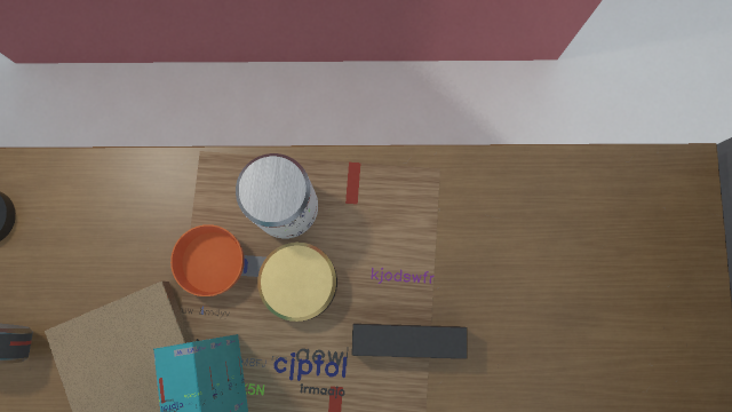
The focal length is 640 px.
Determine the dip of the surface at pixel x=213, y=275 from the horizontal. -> 0 degrees.
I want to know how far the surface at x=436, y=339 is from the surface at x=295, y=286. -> 16cm.
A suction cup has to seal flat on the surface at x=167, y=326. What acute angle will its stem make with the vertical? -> 0 degrees.
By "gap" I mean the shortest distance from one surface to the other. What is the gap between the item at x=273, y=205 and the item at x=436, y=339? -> 12cm.
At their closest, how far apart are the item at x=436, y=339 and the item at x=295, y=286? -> 3cm.
